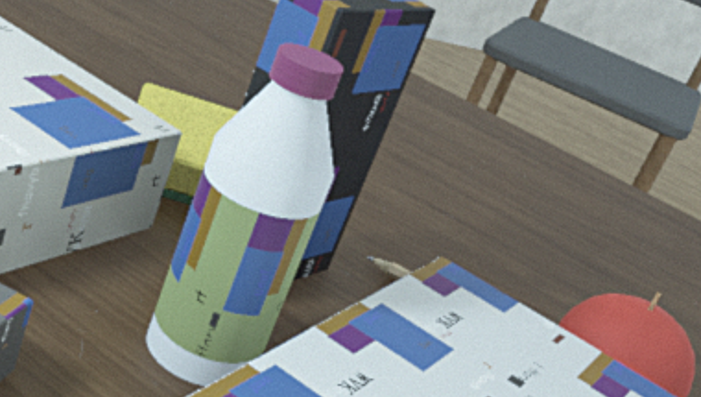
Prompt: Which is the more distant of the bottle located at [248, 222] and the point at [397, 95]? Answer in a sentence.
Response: The point at [397, 95] lies farther out.

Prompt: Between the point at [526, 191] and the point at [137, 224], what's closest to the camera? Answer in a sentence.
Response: It's the point at [137, 224].

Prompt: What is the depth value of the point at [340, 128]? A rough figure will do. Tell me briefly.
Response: 24 inches from the camera.

